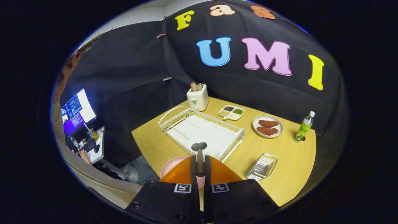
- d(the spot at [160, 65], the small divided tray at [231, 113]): 93.2 cm
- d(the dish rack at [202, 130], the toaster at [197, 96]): 26.7 cm
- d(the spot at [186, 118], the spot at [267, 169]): 57.6 cm
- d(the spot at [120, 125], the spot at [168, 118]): 61.3 cm
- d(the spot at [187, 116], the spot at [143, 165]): 103.9 cm
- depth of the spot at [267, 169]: 28.3 cm
